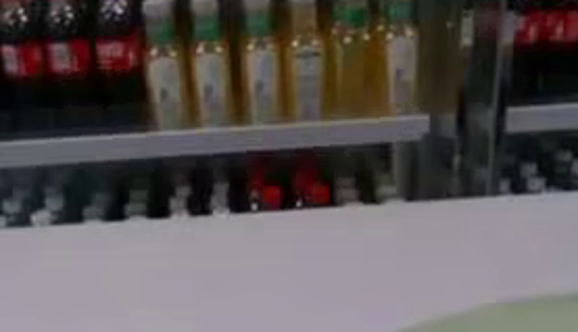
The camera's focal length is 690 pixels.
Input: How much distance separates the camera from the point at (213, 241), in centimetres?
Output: 52 centimetres.
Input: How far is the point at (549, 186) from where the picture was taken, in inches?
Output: 49 inches.
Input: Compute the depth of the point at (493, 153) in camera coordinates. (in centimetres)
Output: 100 centimetres.
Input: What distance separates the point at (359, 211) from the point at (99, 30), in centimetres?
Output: 62 centimetres.
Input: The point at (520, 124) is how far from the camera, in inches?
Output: 44 inches.
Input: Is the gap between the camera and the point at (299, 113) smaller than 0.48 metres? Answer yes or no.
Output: No.
